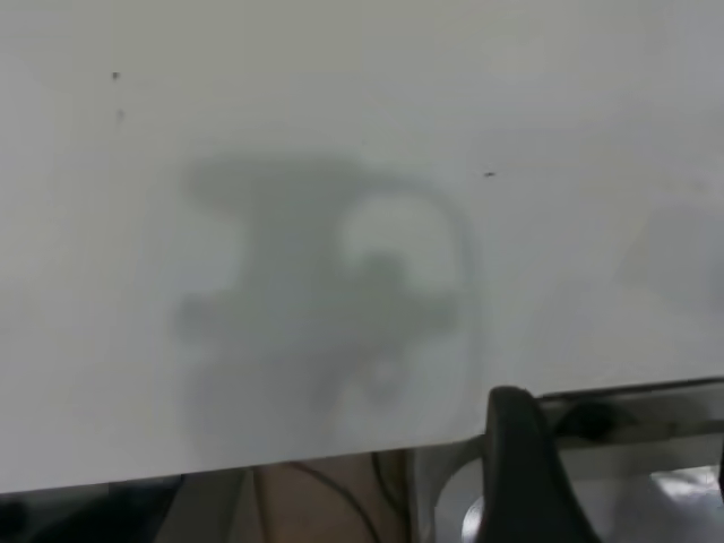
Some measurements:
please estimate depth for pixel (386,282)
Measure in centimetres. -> Approximately 40.7 cm.
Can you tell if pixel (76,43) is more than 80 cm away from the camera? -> No
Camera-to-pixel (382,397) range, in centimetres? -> I'd estimate 41.7 cm.
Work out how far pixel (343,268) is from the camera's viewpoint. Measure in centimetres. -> The camera is 40.4 cm from pixel (343,268).
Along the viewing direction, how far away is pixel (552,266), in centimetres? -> Somewhere near 41.3 cm.
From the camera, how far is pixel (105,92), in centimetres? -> 38.1 cm, roughly.
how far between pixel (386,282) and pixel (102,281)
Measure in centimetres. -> ~16.1 cm
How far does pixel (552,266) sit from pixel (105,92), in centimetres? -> Roughly 27.1 cm.
